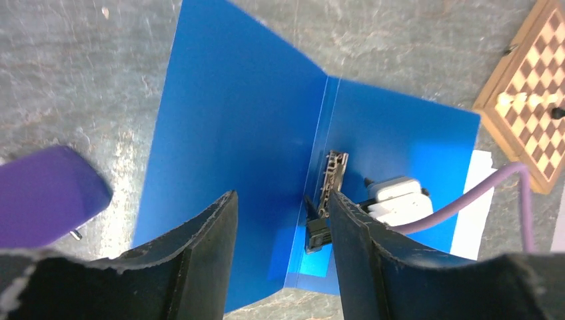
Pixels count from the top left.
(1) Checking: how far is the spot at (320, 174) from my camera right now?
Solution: Roughly 0.423 m from the viewpoint.
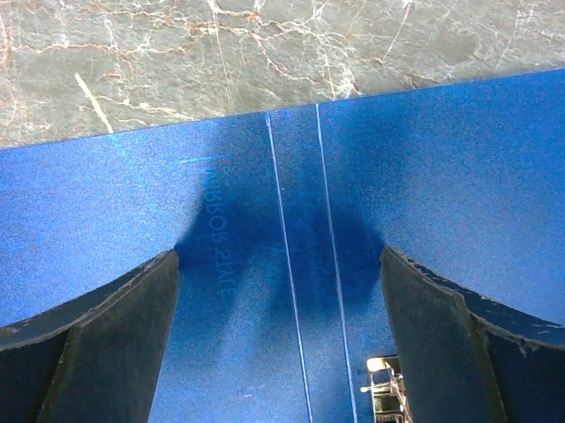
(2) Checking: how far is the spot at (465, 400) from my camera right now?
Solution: Roughly 0.081 m from the viewpoint.
